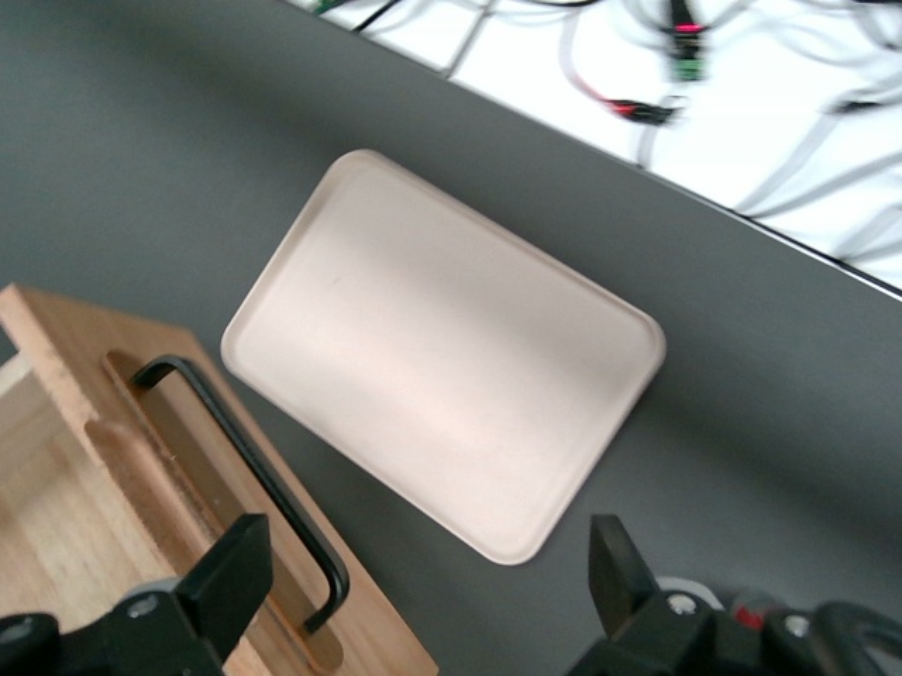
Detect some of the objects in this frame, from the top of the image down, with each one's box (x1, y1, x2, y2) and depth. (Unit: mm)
- beige rectangular tray: [221, 151, 664, 565]; 528 mm
- wooden drawer: [0, 286, 437, 676]; 354 mm

